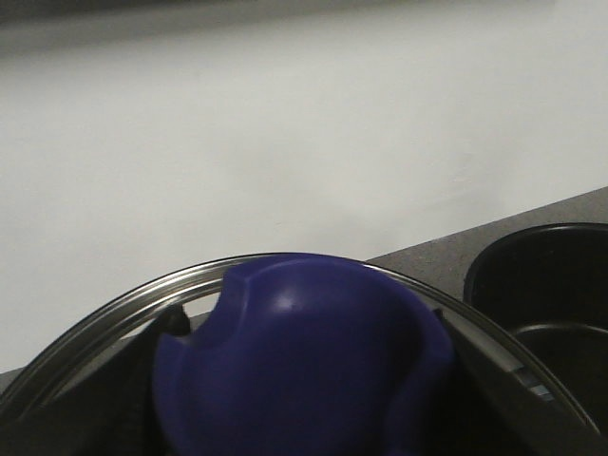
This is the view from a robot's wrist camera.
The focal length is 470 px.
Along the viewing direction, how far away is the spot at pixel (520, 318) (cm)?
35 centimeters
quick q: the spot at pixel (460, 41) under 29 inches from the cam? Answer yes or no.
yes
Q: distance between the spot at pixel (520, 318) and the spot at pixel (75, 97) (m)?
0.36 meters
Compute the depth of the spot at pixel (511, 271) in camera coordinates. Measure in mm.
320 millimeters
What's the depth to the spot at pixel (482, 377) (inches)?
3 inches
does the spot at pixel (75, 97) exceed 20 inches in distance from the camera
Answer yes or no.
no
